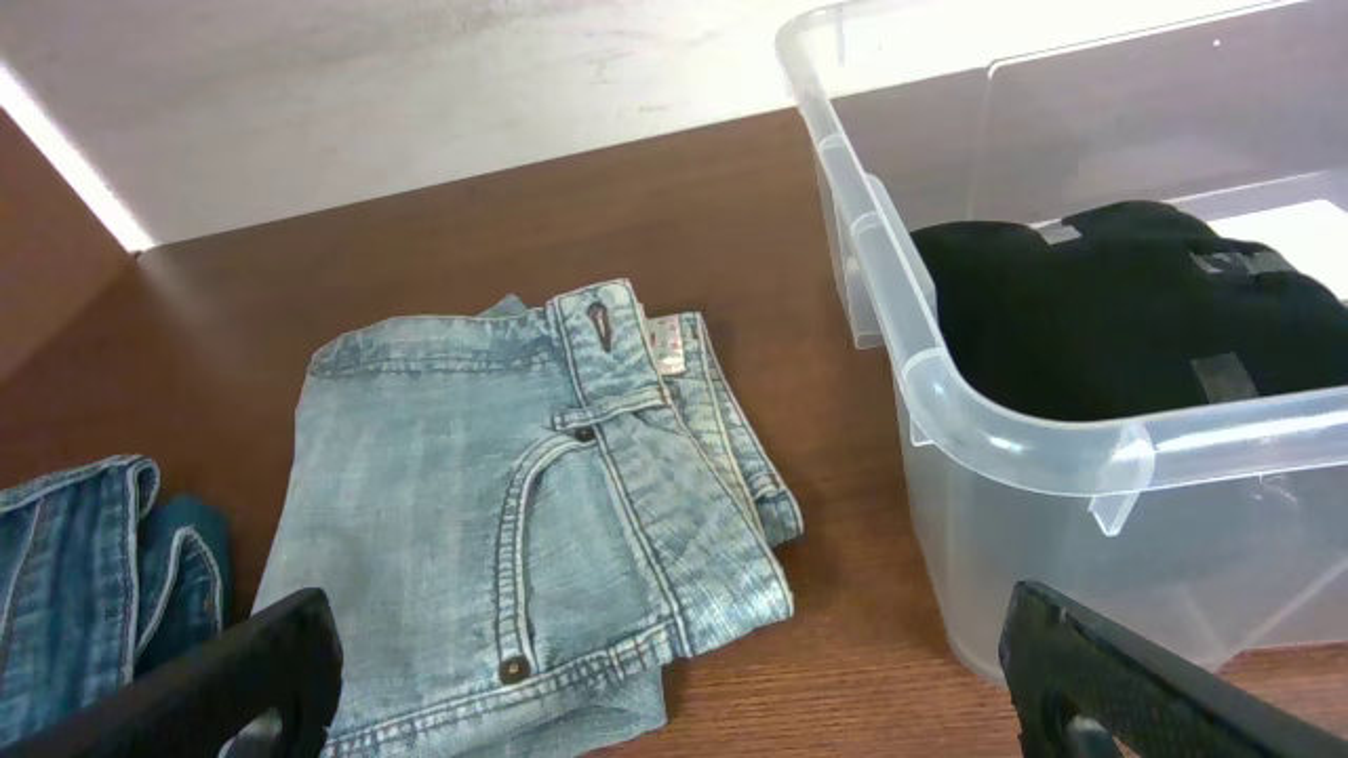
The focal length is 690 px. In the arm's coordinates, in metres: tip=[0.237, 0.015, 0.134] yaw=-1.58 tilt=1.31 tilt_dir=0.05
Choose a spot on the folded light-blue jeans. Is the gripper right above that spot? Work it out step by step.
Folded light-blue jeans: pixel (529, 506)
Where the gripper would land: below the image
Error right in the image ≈ -0.083 m
Error up in the image ≈ 0.122 m
Image right, in the arm's axes = (cos(yaw), sin(yaw)) = (cos(-1.58), sin(-1.58)) = (-0.009, -1.000)
Image up, in the arm's axes = (-sin(yaw), cos(yaw)) = (1.000, -0.009)
Move = error right × image right + error up × image up = -0.083 × (-0.009, -1.000) + 0.122 × (1.000, -0.009) = (0.123, 0.082) m
Goal = tip + move = (0.237, 0.015) + (0.123, 0.082) = (0.360, 0.097) m
Distance to move = √(0.123² + 0.082²) = 0.148 m
Lined up (within 0.02 m)? 0.148 ≥ 0.02, so no
